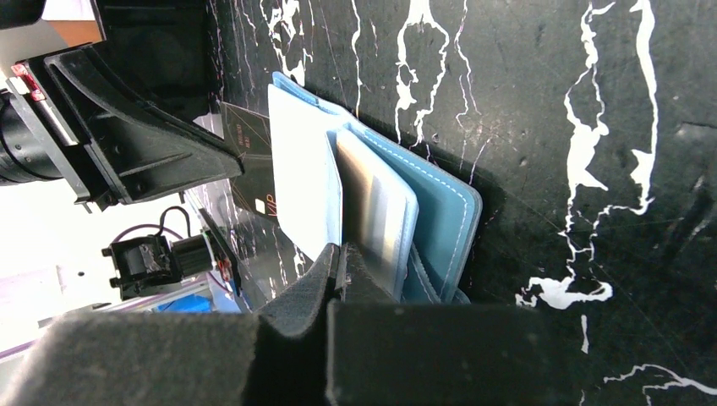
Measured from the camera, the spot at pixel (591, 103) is 3 inches away.
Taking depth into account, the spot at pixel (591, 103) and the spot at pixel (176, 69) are 14 inches apart.
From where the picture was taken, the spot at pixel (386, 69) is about 5 inches away.
